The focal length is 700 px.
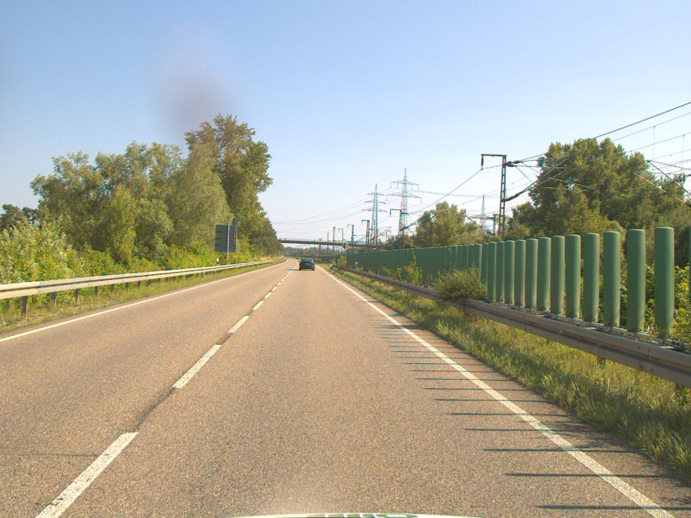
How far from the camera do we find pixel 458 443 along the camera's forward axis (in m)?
5.75

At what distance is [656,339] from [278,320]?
10.1 metres

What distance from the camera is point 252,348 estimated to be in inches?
458

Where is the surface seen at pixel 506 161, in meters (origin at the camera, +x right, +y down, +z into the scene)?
(10.31, -5.95, 44.94)

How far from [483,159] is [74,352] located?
37.4 m

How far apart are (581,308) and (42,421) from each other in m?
7.51

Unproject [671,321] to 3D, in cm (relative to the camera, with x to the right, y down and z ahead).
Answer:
(363, 66, 788)

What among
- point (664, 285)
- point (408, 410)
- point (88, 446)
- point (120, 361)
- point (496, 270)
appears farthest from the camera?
point (496, 270)

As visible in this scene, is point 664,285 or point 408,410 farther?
point 664,285

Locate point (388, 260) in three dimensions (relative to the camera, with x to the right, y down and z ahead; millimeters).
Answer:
(2081, 65, 33589)

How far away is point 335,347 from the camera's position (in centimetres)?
1194

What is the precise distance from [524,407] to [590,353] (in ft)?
10.4

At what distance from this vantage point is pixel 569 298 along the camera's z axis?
10610 millimetres

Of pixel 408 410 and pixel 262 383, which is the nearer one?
pixel 408 410

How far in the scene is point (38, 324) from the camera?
48.4 ft

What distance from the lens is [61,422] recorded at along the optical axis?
6.22m

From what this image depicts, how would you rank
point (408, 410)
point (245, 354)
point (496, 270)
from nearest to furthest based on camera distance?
point (408, 410), point (245, 354), point (496, 270)

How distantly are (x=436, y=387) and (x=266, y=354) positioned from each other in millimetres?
3489

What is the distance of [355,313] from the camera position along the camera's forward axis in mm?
19420

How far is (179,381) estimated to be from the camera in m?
8.41

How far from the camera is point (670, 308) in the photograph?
7.93 meters

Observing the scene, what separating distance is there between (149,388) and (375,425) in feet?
9.58

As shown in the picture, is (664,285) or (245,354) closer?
(664,285)
